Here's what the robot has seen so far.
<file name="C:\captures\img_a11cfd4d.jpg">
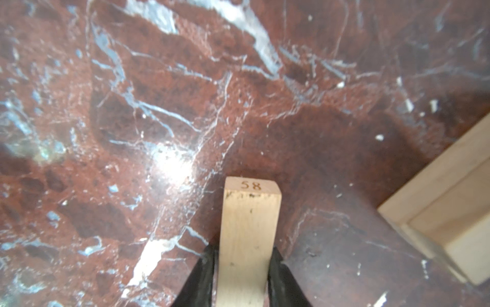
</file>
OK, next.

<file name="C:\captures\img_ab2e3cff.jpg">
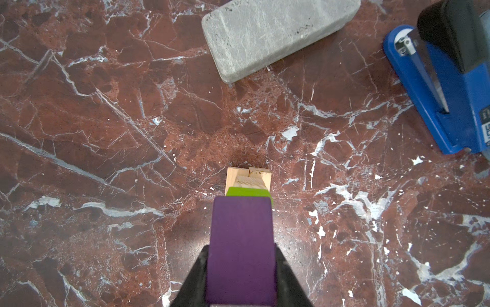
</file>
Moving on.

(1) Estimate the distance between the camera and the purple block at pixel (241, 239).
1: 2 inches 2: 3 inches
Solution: 2
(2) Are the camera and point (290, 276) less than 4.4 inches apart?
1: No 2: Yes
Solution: 2
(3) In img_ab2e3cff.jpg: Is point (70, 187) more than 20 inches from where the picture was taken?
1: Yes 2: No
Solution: 2
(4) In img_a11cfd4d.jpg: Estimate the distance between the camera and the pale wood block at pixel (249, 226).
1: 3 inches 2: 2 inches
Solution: 1
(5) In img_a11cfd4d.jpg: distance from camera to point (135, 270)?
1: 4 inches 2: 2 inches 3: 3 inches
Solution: 1
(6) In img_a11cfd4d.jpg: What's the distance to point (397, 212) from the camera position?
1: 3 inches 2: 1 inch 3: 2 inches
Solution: 1
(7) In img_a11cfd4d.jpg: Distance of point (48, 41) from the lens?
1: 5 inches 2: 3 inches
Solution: 2
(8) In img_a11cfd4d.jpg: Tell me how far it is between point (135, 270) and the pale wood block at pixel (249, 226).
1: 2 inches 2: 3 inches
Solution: 2
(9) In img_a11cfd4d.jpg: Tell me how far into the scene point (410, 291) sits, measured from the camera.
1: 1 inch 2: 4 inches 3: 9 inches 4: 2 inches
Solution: 2
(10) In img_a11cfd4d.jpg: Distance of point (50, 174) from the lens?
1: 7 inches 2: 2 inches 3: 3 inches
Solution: 3
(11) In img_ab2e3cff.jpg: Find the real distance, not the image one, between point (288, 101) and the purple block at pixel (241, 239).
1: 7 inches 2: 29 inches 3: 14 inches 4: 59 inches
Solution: 1
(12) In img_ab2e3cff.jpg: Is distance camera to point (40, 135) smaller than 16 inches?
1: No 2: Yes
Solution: 2
